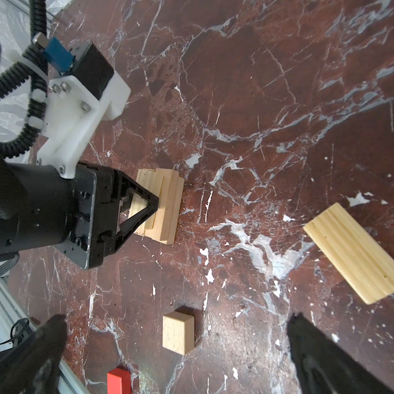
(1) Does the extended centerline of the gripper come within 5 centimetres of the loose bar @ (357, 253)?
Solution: nope
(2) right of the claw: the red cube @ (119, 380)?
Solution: nope
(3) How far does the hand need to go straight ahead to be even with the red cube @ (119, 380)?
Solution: roughly 9.2 centimetres
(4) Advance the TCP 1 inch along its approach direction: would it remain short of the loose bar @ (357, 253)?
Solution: yep
